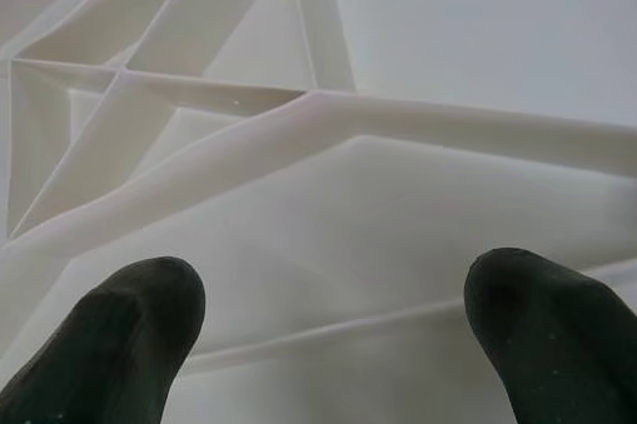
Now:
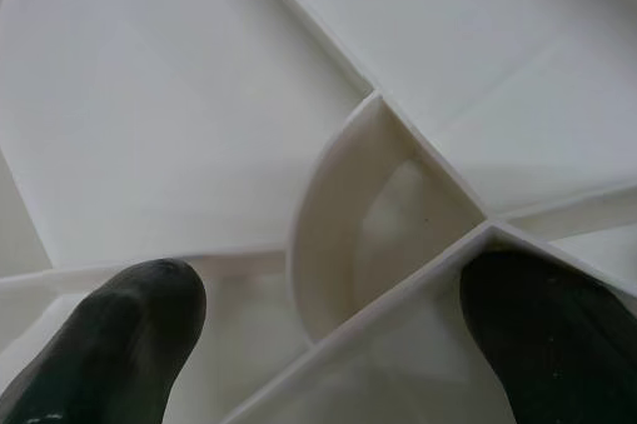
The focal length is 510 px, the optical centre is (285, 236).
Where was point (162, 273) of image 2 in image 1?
on the gripper
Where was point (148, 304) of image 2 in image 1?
on the gripper
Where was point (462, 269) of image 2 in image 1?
on the gripper
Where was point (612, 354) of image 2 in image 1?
on the gripper
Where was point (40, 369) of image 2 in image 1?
on the gripper
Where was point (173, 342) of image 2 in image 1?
on the gripper
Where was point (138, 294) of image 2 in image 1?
on the gripper
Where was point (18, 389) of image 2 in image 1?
on the gripper
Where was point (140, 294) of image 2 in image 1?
on the gripper
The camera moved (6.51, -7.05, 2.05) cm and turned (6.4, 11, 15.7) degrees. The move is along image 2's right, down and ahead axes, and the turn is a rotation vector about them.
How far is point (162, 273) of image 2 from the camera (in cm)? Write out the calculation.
Match in image 1: it moves with the camera, so can't triangulate
Depth: about 9.1 cm
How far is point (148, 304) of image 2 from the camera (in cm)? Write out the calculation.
Match in image 1: it moves with the camera, so can't triangulate
Depth: about 7.7 cm
